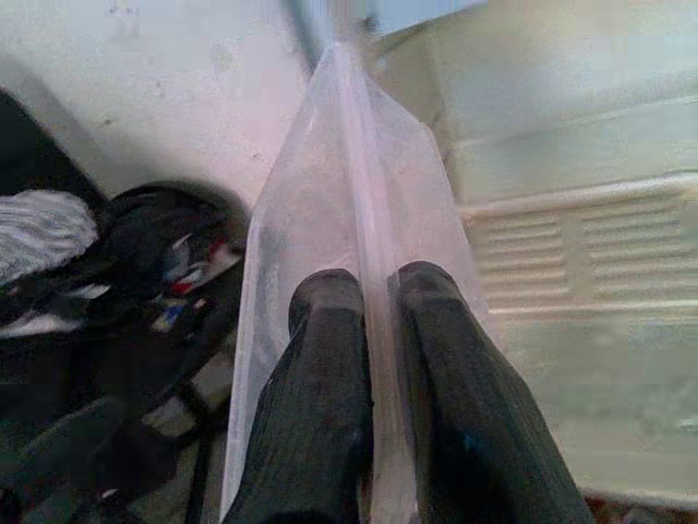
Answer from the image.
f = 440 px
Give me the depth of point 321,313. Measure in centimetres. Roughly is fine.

7 cm from the camera.

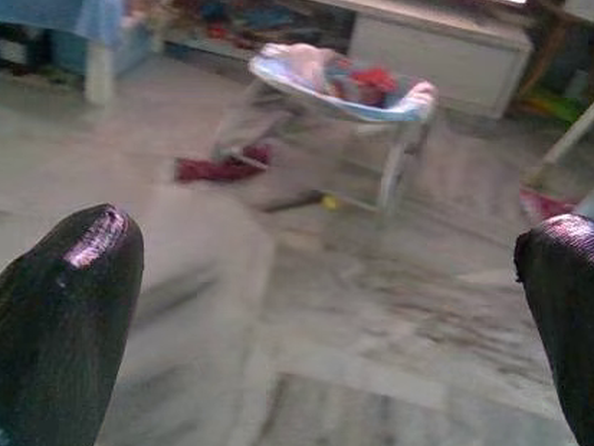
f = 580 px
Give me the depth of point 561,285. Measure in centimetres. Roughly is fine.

9 cm from the camera.

